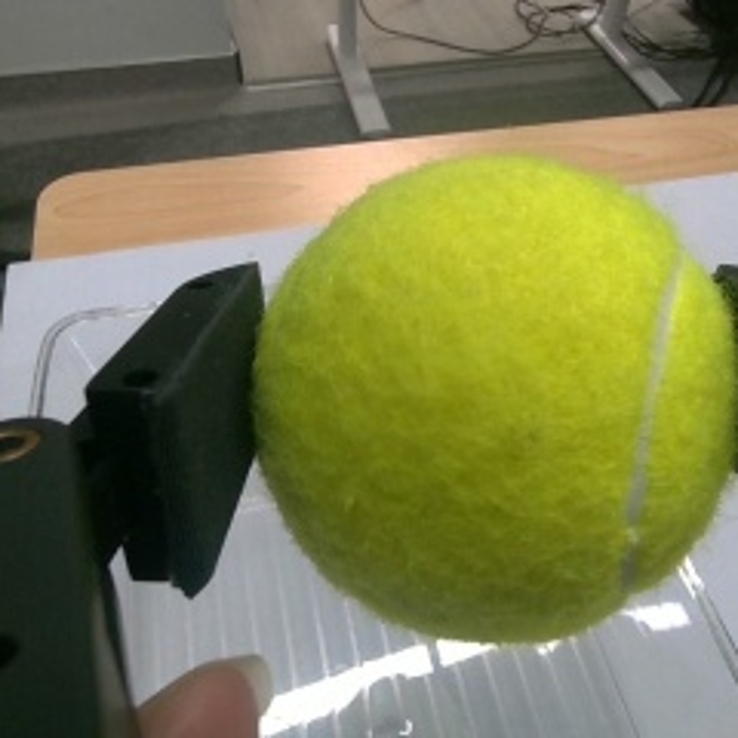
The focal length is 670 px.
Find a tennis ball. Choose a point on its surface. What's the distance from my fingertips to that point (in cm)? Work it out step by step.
Where the fingertips would meet: pixel (471, 340), depth ≈ 10.8 cm
Tennis ball: pixel (493, 370), depth ≈ 6.1 cm
Ahead = object depth - fingertip depth = 6.1 - 10.8 = -4.7 cm
Right of the fingertips ≈ 0.0 cm
Down from the fingertips ≈ 0.5 cm
Distance = √(ahead² + right² + down²) = √((-4.7)² + 0.0² + 0.5²) = 4.7 cm
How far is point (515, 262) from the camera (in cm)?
6.4
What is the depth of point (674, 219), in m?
0.38
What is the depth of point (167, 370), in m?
0.07
